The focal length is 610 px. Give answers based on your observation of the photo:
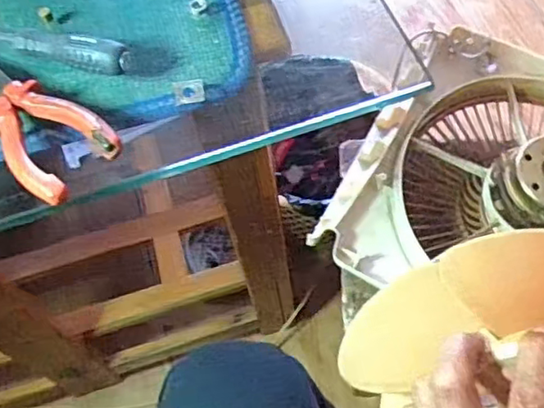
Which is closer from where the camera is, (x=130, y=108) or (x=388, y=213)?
(x=130, y=108)

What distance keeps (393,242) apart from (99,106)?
1.085 ft

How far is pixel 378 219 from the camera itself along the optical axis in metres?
0.608

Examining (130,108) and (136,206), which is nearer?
(130,108)

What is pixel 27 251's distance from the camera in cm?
71.6

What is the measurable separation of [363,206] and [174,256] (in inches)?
14.05

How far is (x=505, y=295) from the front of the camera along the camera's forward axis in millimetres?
346

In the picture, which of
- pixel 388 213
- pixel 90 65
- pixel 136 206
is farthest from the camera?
pixel 136 206

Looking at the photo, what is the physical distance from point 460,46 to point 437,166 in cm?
14.2

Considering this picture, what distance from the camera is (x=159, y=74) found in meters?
0.384

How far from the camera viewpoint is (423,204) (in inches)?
25.30

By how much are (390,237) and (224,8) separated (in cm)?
29.7

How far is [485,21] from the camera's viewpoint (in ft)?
4.229

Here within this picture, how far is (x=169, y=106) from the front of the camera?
37.5cm

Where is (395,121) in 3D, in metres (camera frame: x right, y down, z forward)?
(0.135, -0.090, 0.658)

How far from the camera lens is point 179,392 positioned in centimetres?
45.0

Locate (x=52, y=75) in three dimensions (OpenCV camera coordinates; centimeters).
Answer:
(-13.8, -8.1, 38.4)

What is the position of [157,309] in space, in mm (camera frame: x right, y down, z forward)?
(-151, 138, 826)

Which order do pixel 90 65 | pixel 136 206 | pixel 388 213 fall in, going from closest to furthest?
pixel 90 65 → pixel 388 213 → pixel 136 206

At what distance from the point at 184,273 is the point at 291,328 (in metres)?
0.198

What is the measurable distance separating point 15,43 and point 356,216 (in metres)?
0.351

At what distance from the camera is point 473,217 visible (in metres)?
0.634
